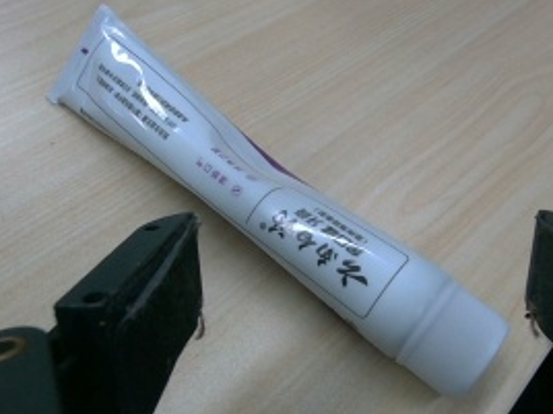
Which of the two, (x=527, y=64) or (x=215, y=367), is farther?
(x=527, y=64)

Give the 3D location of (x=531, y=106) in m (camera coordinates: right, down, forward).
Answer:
(0.120, -0.048, 0.197)

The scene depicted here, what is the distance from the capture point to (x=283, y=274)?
0.151 meters

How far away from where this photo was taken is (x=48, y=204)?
0.559 ft

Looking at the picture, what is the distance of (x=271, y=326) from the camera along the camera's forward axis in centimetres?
14.0

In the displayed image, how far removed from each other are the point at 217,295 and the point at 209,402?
32mm

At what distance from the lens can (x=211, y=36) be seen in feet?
0.753

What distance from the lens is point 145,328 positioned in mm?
75

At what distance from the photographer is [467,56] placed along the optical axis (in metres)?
0.219

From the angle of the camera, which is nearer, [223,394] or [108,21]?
[223,394]

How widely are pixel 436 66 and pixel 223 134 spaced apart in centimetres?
12.2

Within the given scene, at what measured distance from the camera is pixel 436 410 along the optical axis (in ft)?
0.405

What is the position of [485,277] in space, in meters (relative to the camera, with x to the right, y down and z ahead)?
(0.072, 0.024, 0.147)

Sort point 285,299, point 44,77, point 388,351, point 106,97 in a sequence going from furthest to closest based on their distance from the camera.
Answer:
1. point 44,77
2. point 106,97
3. point 285,299
4. point 388,351

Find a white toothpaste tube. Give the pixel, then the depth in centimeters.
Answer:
[265,198], 13.5 centimeters

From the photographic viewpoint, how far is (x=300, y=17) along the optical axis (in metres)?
0.239

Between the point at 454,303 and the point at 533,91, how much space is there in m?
0.142
